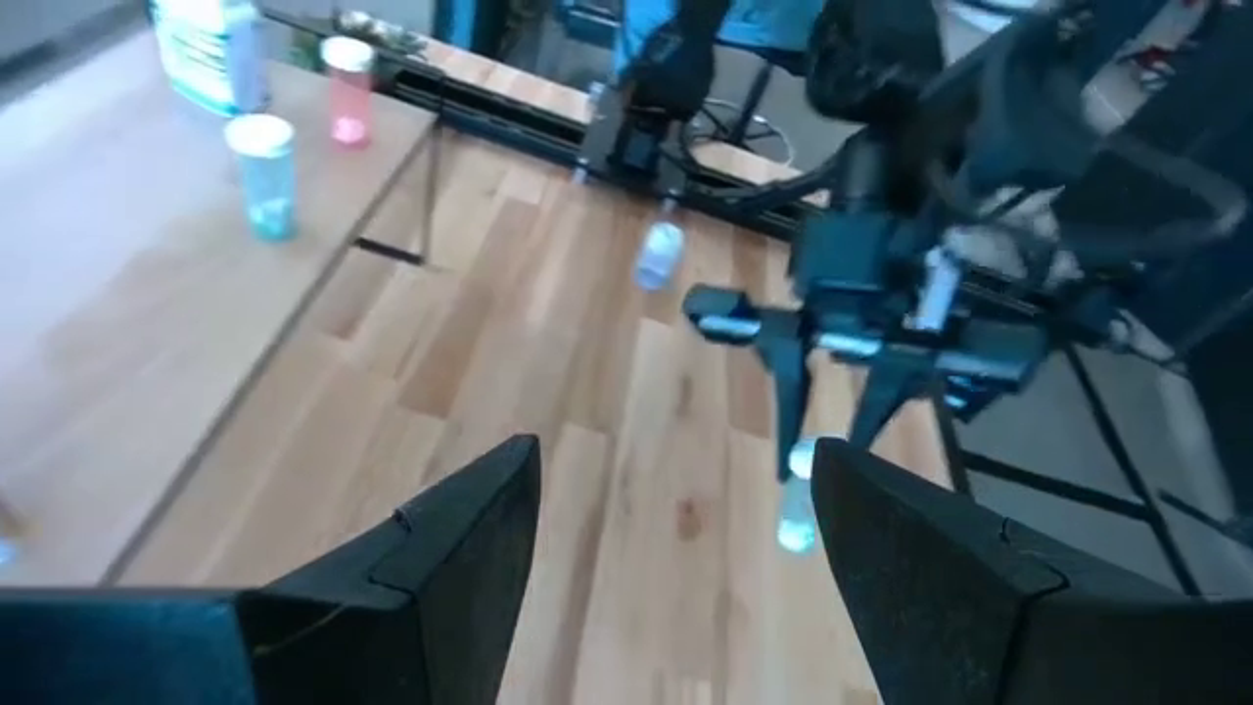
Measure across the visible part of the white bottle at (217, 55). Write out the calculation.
True span ≈ 5.6 cm
Endpoints: (163, 59), (263, 53)
Span in the image = √((263 − 163)² + (59 − 53)²) = 100 px
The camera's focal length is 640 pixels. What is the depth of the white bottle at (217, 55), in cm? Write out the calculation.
Depth = focal length × true span / span in the image = 640 × 5.6 / 100 = 35.8 cm
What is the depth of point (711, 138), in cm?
79.3
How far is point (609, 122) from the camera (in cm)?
75.2
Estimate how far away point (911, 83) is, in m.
0.345
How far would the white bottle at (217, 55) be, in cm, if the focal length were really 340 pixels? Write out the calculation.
Depth = focal length × true span / span in the image = 340 × 5.6 / 100 = 19.0 cm
